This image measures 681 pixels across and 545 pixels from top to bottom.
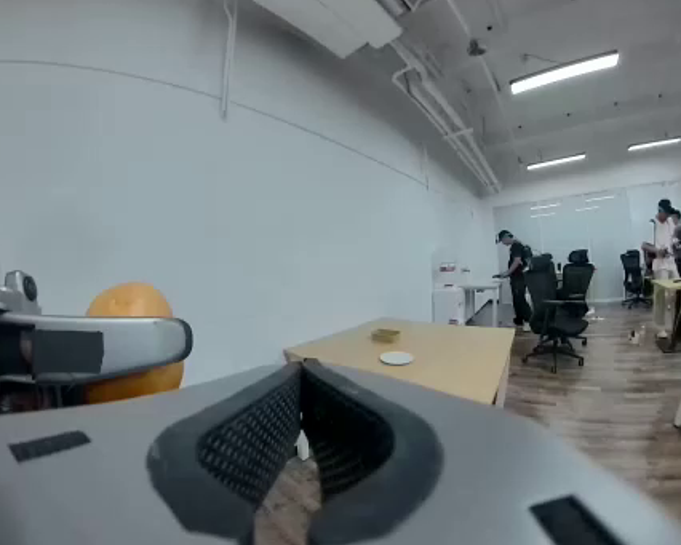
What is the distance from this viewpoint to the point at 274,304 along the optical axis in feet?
3.923

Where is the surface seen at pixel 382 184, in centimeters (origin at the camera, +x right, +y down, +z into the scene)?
(37.4, -74.0, 197.3)

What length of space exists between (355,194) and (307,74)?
3.055 ft

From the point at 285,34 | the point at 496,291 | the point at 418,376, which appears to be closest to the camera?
the point at 418,376

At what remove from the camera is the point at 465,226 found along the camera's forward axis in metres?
3.971

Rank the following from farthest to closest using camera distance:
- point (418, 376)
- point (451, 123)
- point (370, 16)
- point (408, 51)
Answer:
point (451, 123) → point (408, 51) → point (370, 16) → point (418, 376)

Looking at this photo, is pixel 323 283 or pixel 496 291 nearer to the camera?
pixel 323 283

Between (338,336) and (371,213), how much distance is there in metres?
0.950

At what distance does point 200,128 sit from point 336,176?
0.909 meters

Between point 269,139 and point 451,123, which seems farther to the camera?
point 451,123

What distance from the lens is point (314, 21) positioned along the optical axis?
102.0cm

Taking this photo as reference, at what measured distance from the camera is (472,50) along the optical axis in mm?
1274

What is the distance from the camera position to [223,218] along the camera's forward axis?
974mm

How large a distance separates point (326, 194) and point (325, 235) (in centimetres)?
27.0

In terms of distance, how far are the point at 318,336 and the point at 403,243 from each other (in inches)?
48.60

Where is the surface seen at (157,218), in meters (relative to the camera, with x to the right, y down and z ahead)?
(-0.709, -0.196, 0.763)

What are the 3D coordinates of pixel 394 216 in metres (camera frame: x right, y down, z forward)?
(0.481, -0.486, 2.097)

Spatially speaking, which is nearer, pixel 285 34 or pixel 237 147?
pixel 237 147

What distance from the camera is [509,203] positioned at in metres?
4.732

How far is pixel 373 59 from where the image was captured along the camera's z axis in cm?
188.8

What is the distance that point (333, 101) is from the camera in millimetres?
1515

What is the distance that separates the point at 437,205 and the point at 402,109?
124.6 centimetres

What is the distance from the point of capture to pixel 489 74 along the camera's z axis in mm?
1673
